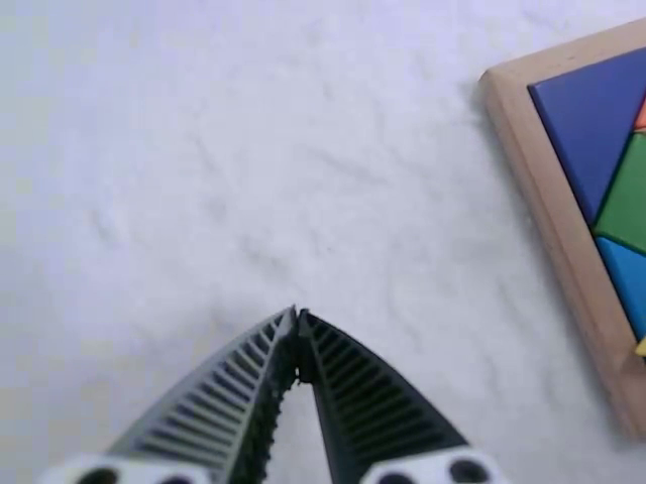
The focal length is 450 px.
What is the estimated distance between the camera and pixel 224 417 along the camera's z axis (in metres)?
0.089

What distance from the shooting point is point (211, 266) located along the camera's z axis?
0.492 feet

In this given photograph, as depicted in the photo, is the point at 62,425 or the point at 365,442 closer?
the point at 365,442

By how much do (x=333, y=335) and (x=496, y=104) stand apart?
0.305ft

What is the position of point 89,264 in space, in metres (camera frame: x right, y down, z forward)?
(-0.078, 0.007, 0.154)

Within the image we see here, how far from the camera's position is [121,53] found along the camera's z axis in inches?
6.50

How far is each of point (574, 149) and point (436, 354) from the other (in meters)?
0.074

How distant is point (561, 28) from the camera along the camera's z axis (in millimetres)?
156

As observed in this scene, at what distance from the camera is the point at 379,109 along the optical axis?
6.11 inches

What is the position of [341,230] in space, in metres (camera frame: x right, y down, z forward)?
(0.006, -0.005, 0.149)

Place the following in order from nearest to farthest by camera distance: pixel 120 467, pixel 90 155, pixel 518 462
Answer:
pixel 120 467, pixel 518 462, pixel 90 155

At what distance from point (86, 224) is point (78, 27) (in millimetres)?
75

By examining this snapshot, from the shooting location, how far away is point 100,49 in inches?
6.54

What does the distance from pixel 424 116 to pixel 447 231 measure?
0.040 meters

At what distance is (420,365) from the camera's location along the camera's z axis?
0.461ft

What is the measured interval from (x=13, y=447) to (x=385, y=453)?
0.130 metres

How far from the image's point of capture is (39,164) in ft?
0.527

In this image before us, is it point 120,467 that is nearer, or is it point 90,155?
point 120,467

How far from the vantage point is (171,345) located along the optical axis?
0.147m

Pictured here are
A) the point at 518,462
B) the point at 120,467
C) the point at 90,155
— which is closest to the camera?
the point at 120,467

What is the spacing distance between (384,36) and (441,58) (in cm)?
2.1

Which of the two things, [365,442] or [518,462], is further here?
[518,462]

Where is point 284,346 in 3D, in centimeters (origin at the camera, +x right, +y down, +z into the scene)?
(-1.0, 2.5, 11.4)
